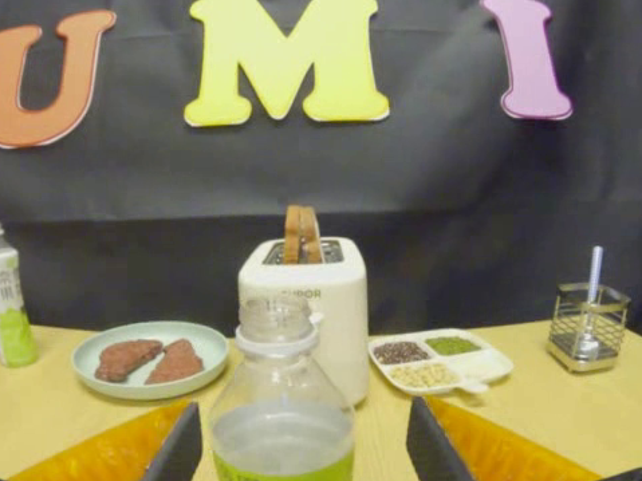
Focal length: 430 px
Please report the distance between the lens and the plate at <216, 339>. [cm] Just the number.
53.3
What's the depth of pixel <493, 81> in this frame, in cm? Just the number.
68.1
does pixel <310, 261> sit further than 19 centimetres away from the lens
Yes
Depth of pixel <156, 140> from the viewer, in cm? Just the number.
65.5
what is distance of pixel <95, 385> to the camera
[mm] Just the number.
390
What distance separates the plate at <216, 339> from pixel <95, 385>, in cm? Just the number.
18.0
